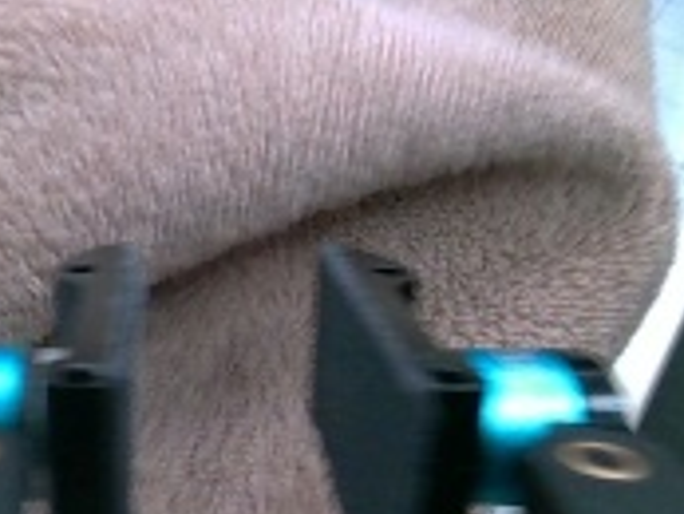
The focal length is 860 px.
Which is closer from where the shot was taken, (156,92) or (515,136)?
(156,92)

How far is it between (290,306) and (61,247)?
0.044 m

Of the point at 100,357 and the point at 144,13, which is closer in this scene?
the point at 100,357

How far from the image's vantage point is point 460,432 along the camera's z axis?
0.080 metres

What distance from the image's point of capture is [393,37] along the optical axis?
14.0 centimetres

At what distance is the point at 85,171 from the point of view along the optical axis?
0.112m

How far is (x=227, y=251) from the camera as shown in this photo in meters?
0.140

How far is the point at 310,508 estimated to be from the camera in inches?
5.20

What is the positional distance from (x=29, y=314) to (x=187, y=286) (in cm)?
3.7

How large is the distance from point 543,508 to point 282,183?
0.065 meters

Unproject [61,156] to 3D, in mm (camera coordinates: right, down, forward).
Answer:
(-38, -14, 113)

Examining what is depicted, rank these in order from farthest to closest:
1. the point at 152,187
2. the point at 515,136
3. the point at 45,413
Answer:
1. the point at 515,136
2. the point at 152,187
3. the point at 45,413

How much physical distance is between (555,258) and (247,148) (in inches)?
2.18

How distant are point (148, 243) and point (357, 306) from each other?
36 mm

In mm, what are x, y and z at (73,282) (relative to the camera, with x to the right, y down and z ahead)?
(-29, 3, 90)

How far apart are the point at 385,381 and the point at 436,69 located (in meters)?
0.065

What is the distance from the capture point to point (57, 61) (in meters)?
0.120

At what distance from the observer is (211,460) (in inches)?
5.29

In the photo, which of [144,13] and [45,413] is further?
[144,13]

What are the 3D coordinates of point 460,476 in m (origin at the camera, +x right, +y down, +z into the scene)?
(0.010, 0.020, 0.080)

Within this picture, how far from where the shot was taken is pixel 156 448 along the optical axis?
0.436 ft

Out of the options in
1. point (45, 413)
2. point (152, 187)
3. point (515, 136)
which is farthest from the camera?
point (515, 136)

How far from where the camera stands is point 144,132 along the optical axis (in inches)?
4.61
